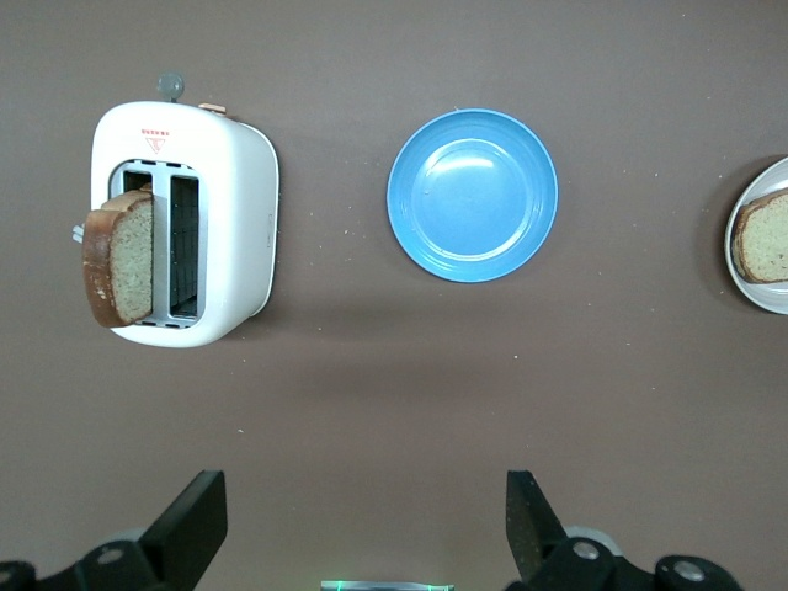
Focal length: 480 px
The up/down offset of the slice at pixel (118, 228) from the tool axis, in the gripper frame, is 4 in up.
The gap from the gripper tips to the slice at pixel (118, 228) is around 12 in.
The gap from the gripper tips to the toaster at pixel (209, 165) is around 14 in.
